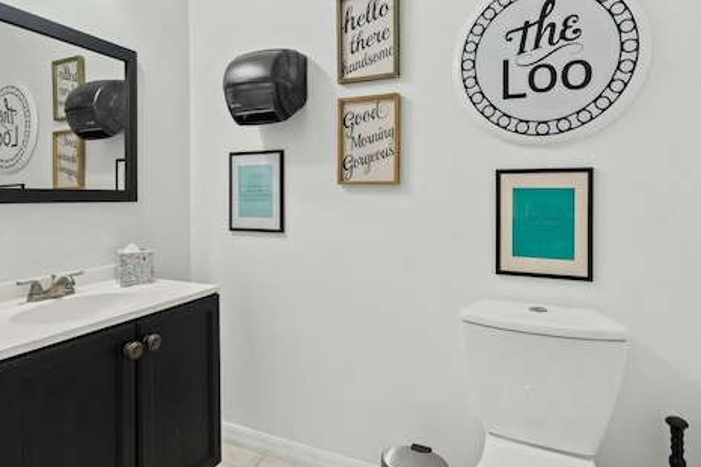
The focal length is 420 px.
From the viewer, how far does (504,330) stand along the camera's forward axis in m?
1.32

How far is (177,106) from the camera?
2071mm

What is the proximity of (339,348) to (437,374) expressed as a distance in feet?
1.40

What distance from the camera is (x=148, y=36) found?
1904mm

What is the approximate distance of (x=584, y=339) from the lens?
4.06 ft

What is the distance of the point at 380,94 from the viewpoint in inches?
66.1

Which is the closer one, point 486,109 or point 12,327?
point 12,327

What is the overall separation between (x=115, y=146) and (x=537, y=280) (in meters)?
1.75

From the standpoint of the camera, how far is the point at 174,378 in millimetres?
1509

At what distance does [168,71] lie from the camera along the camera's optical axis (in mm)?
2012

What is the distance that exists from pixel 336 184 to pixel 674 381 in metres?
1.33

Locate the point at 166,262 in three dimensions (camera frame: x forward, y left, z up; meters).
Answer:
(2.05, 0.90, -0.14)

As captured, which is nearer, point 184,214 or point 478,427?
point 478,427

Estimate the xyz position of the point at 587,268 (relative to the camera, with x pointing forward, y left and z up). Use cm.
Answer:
(142, -78, -11)

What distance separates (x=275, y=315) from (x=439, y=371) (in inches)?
30.5

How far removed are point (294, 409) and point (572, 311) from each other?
1.25 metres

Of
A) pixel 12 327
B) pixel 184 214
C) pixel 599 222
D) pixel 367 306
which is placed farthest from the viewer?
pixel 184 214

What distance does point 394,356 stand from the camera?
175 centimetres

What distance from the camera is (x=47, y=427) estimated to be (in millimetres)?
1127

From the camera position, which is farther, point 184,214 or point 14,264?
point 184,214

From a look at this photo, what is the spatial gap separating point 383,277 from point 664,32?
123 cm

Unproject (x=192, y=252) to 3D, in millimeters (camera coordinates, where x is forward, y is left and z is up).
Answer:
(2192, 823, -94)

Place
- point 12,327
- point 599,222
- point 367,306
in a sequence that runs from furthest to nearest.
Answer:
point 367,306, point 599,222, point 12,327
